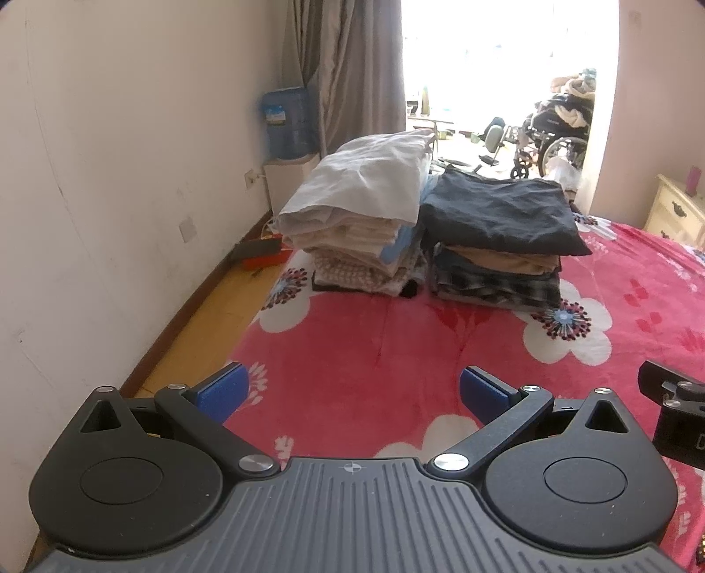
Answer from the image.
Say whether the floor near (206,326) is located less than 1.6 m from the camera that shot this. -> Yes.
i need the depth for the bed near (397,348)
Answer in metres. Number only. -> 0.5
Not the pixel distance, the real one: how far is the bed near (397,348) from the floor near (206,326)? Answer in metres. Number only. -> 1.0
